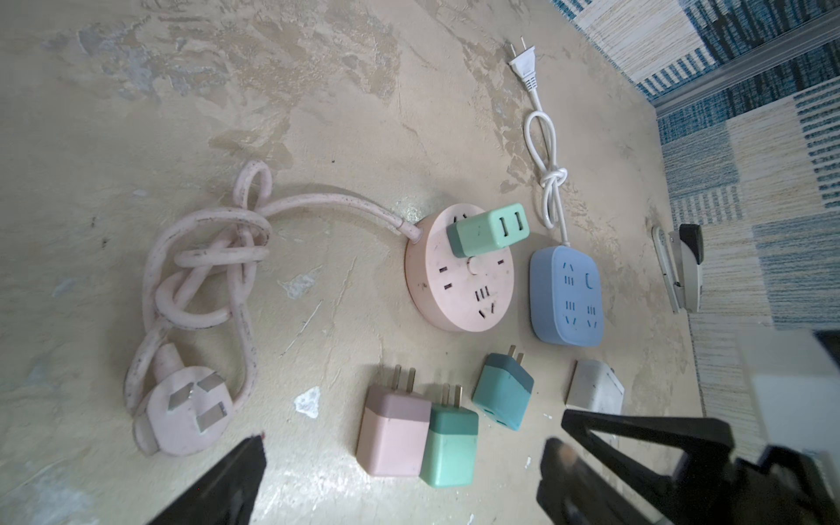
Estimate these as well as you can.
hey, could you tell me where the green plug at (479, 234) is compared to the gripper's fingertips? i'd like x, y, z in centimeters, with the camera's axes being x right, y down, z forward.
5.4, -6.4, 11.2

